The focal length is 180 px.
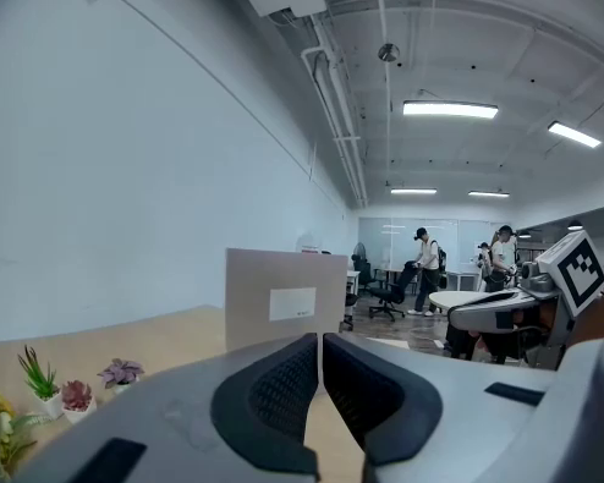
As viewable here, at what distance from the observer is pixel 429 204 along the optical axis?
4311 millimetres

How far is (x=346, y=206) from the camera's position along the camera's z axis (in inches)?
186.86

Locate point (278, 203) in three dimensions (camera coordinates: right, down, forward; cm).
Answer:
(-22.6, -35.7, 171.3)

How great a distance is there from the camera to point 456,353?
3.452 ft

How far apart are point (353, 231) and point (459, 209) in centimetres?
303.9

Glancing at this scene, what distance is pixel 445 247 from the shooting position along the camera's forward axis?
4.089 metres

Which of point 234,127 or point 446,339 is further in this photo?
point 446,339

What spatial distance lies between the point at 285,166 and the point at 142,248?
1502 millimetres

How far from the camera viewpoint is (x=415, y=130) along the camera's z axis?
302.3 cm

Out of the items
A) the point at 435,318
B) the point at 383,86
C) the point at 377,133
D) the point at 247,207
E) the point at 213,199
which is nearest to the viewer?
the point at 213,199

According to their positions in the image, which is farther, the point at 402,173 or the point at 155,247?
the point at 402,173

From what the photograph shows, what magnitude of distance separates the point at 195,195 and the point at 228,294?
0.843m

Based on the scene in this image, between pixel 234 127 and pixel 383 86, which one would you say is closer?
pixel 234 127

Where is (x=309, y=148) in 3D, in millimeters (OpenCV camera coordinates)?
(100, -1308, 2432)

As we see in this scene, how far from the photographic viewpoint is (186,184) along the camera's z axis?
2.749 feet

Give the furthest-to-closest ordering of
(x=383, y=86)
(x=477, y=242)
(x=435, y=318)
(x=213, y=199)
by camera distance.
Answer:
(x=477, y=242)
(x=435, y=318)
(x=383, y=86)
(x=213, y=199)

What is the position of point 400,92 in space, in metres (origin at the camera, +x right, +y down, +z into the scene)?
(1.434, -2.255, 2.096)

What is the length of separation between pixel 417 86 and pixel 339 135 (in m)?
1.422

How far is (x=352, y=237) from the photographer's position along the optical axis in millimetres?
4936

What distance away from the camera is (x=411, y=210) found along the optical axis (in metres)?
4.474

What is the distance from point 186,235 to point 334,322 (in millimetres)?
843

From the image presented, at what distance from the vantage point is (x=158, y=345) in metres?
0.448

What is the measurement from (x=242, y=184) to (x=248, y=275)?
3.699 ft
